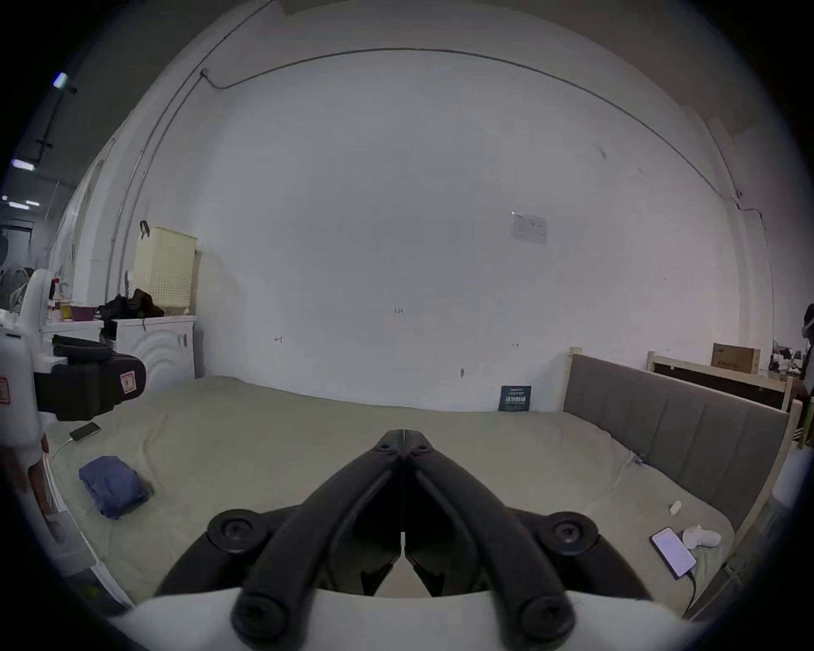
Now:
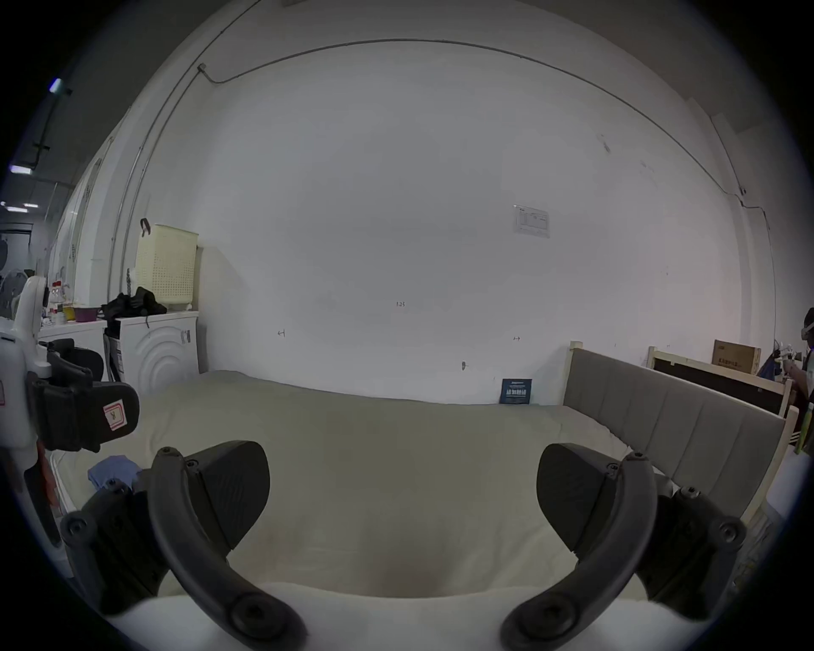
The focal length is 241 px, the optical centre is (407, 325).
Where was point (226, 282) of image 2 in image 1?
[224, 287]
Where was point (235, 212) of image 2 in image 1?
[234, 218]
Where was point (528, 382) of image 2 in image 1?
[527, 388]
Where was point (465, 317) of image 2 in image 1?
[463, 323]
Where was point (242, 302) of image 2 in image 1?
[239, 308]
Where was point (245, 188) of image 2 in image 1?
[244, 194]
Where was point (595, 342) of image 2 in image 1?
[594, 348]
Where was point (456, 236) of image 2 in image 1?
[454, 243]
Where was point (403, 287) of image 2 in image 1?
[401, 294]
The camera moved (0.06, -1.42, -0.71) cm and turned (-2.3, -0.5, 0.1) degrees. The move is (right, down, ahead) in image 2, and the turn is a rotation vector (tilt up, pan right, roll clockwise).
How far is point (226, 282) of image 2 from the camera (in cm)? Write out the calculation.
In image 1: (224, 287)
Lens distortion: too large to triangulate
Estimated depth ≈ 120.8 cm
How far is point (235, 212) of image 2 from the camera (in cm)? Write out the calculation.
In image 1: (234, 218)
Lens distortion: too large to triangulate
Estimated depth ≈ 116.8 cm
